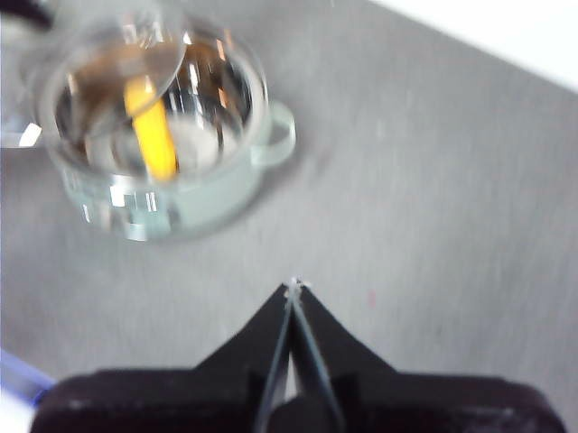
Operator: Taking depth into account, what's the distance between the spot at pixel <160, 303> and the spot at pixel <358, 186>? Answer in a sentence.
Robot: The spot at pixel <160, 303> and the spot at pixel <358, 186> are 0.298 m apart.
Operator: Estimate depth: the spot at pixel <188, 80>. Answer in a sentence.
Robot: The spot at pixel <188, 80> appears at a camera distance of 0.518 m.
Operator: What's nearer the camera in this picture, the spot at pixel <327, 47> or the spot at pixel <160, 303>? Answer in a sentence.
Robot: Of the spot at pixel <327, 47> and the spot at pixel <160, 303>, the camera is closer to the spot at pixel <160, 303>.
